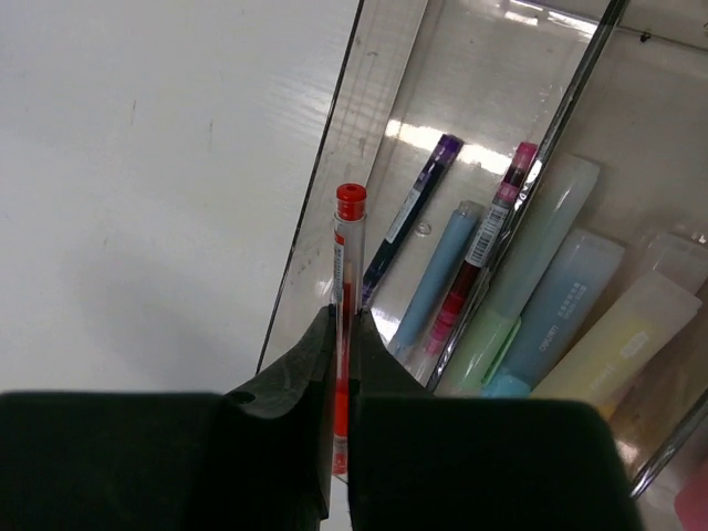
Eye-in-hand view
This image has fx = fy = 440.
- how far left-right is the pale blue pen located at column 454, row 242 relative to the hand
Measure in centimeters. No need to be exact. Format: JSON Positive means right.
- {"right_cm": 5}
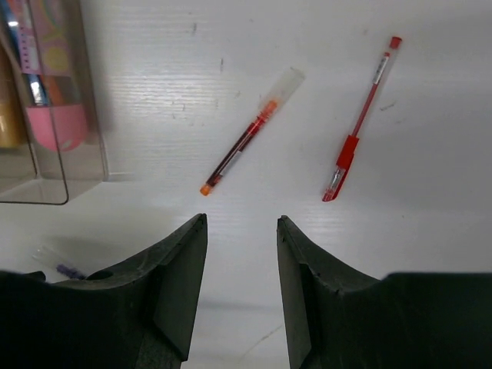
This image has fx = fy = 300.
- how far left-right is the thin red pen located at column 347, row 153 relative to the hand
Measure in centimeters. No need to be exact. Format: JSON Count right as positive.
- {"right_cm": 9}
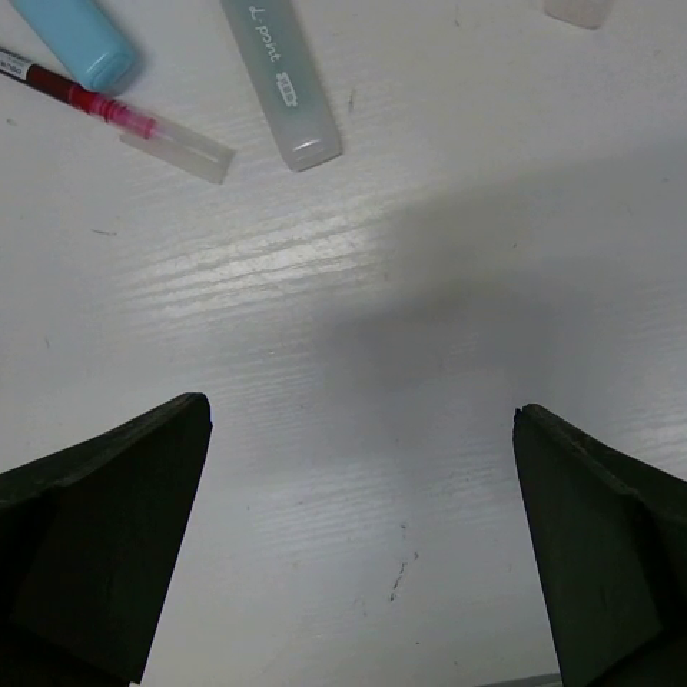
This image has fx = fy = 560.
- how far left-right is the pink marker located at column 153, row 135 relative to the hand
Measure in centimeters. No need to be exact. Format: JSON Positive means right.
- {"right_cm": -9}
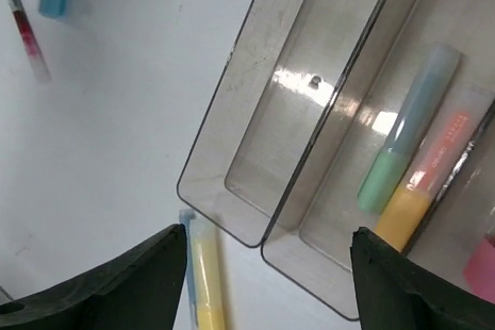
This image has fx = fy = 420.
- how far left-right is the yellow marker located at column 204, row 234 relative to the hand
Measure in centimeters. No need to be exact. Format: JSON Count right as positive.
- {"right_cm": -6}
